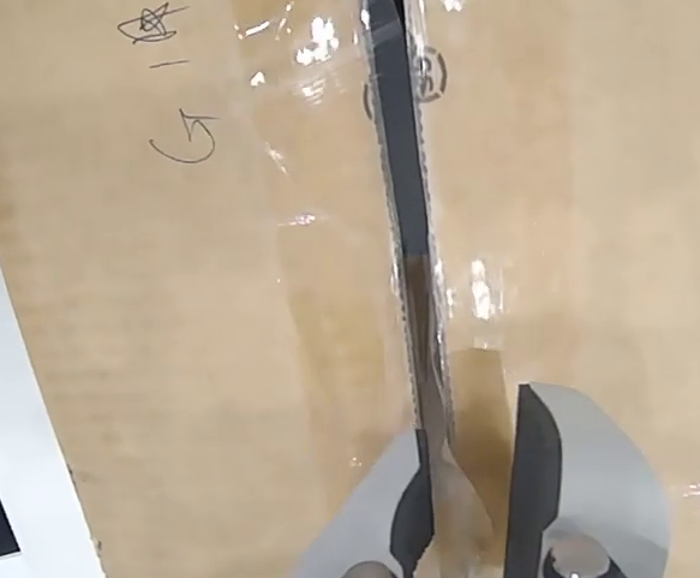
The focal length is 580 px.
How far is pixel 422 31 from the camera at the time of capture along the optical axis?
12.4 centimetres

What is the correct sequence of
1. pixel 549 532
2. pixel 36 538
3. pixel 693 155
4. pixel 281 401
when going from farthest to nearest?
pixel 36 538
pixel 281 401
pixel 693 155
pixel 549 532

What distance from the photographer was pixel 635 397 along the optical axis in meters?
0.126

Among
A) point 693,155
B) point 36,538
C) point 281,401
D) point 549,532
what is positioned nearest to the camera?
point 549,532

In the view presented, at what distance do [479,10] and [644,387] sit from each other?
8.8 cm

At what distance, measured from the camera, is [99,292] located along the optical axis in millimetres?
171

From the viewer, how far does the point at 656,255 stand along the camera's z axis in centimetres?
12.2

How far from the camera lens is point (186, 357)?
16.5 centimetres

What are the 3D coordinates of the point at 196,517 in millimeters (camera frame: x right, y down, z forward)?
(-47, 69, 175)

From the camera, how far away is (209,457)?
6.65 inches

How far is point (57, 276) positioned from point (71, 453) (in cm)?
5.4

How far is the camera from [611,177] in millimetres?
120

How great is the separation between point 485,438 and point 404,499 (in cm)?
4.2

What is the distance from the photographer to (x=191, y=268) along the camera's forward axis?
0.159m

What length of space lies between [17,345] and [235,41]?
0.306 m

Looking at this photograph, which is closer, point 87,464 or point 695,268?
point 695,268

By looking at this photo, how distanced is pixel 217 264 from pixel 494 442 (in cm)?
8.1

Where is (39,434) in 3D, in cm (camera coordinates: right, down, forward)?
(-19.1, 9.3, 39.0)

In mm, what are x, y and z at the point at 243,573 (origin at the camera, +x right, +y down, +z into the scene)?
(-34, 87, 174)

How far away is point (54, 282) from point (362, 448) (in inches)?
3.68

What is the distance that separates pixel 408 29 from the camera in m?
0.126

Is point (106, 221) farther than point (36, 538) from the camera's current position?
No

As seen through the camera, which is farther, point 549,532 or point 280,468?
point 280,468
